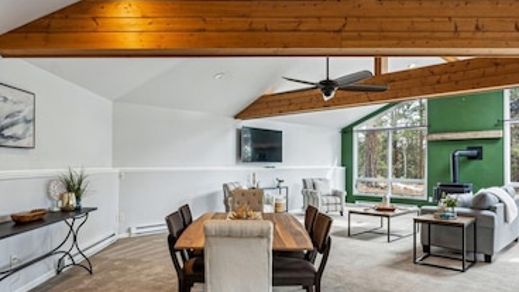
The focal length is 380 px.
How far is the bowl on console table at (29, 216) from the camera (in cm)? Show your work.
Edge pixels: (10, 219), (47, 211)
Actual size ≈ 32.7 cm
Apparent size = √((47 − 10)² + (219 − 211)²) = 38 px
Depth = focal length × actual size ÷ apparent size = 380 × 32.7 ÷ 38 = 327.0 cm
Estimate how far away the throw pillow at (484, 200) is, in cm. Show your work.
Edge pixels: (470, 202), (499, 202)
Actual size ≈ 37.3 cm
Apparent size = 499 − 470 = 29 px
Depth = focal length × actual size ÷ apparent size = 380 × 37.3 ÷ 29 = 488.8 cm
